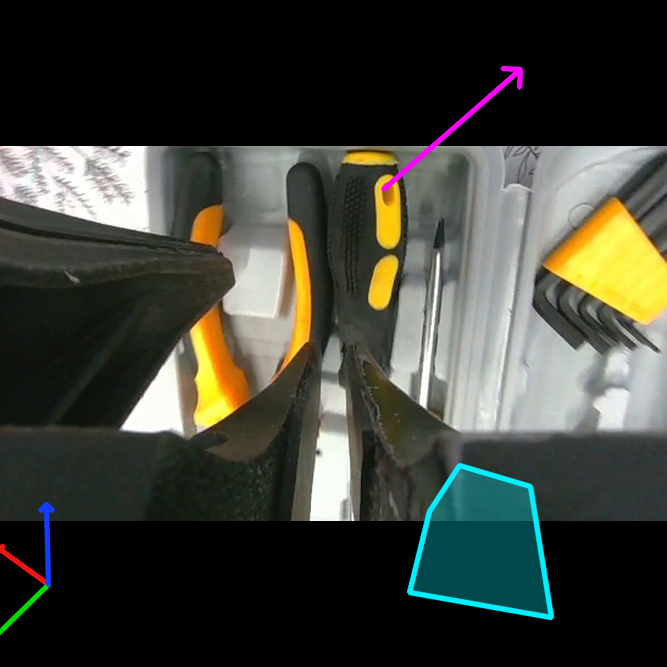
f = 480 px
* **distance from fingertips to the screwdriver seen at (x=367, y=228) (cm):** 4
